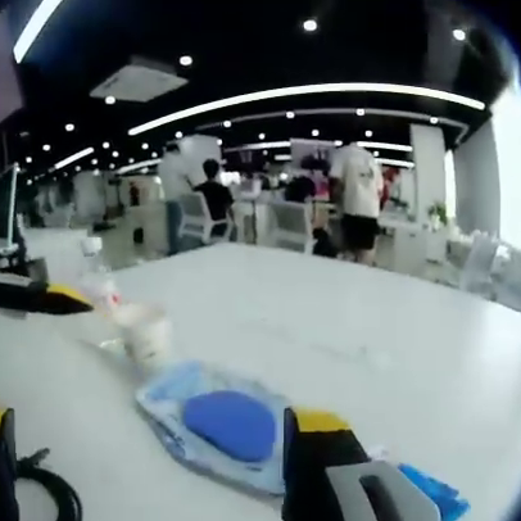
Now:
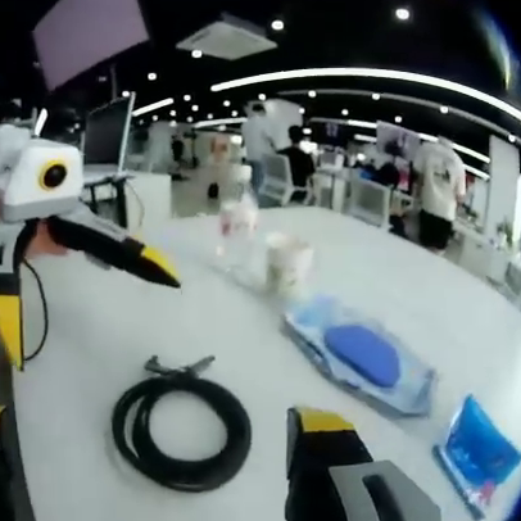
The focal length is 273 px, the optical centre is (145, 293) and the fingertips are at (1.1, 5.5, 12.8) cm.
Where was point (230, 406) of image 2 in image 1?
[61, 493]
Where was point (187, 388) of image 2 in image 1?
[28, 475]
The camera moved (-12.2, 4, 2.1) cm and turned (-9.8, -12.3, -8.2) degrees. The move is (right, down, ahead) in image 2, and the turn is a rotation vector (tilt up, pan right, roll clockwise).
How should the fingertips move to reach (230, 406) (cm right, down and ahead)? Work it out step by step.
Match in image 1: (61, 493)
Lens distortion: too large to triangulate
Depth ≈ 20.3 cm
Right of the camera ≈ 6.9 cm
Down from the camera ≈ 9.3 cm
From the fingertips = (right, down, depth) − fingertips = (6.9, 9.3, 20.3) − (1.1, 5.5, 12.8) = (5.8, 3.8, 7.5) cm
Would closing now pinch that exact spot? no
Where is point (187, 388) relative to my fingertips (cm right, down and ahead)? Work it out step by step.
Match in image 1: (28, 475)
Lens distortion: too large to triangulate
Depth ≈ 22.5 cm
Right of the camera ≈ 3.7 cm
Down from the camera ≈ 8.2 cm
From the fingertips = (right, down, depth) − fingertips = (3.7, 8.2, 22.5) − (1.1, 5.5, 12.8) = (2.6, 2.7, 9.7) cm
Would closing now pinch that exact spot? no
